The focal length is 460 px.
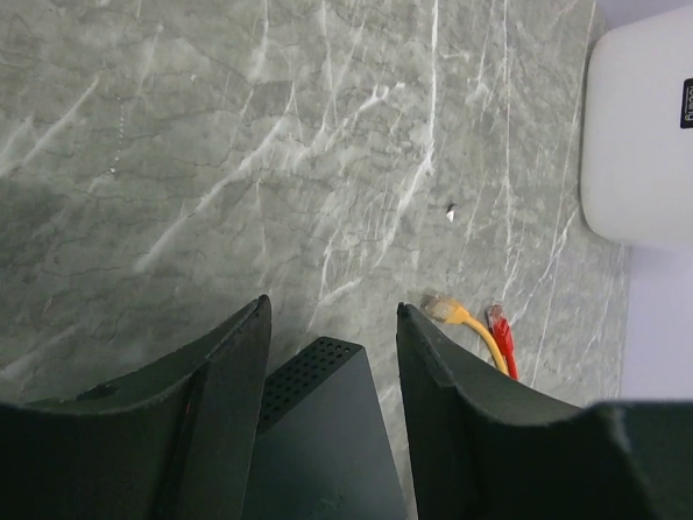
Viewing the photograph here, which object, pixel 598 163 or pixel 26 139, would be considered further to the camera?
pixel 598 163

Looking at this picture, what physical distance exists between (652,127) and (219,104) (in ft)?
1.426

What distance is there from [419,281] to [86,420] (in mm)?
228

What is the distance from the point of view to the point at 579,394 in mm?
537

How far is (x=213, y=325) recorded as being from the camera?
165 mm

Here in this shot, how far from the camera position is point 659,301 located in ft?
2.394

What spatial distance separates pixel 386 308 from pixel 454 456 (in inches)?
6.72

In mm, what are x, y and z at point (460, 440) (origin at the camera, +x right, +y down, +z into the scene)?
(17, 26, 66)

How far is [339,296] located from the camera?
0.702 ft

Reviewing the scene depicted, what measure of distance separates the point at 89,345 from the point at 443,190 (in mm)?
208

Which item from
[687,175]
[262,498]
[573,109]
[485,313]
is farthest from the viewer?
[573,109]

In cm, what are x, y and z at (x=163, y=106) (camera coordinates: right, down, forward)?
(-5.9, -5.0, 14.7)

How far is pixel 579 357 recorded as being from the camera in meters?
0.524

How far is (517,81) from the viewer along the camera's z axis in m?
0.351

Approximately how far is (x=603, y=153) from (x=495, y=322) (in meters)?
0.252

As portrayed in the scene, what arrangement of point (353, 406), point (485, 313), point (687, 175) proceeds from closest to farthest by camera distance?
point (353, 406) < point (485, 313) < point (687, 175)

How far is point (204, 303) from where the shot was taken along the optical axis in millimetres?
162

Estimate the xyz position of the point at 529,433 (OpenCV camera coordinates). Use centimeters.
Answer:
(1.8, 1.7, 4.3)

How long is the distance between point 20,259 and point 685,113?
505mm

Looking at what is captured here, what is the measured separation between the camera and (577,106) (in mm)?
468

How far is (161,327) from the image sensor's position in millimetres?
150

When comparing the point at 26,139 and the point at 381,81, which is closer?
the point at 26,139

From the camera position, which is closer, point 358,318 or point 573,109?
point 358,318
